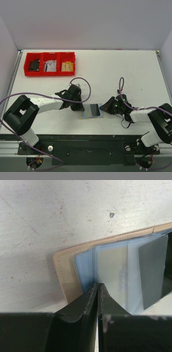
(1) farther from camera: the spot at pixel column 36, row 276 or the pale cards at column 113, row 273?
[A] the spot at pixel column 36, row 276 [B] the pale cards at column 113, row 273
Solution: [B]
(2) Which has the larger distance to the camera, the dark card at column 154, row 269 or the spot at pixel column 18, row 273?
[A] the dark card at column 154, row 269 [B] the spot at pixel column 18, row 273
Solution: [A]
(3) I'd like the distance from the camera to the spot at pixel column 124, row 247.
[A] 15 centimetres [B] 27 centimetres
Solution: [A]
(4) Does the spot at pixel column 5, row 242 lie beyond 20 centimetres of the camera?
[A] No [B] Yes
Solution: [A]
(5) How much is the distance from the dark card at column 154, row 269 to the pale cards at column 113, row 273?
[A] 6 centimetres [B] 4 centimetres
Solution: [A]
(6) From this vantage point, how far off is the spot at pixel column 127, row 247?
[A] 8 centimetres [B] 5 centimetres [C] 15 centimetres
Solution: [C]
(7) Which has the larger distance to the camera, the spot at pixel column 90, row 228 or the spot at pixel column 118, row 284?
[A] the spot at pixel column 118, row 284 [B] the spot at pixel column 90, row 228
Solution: [A]
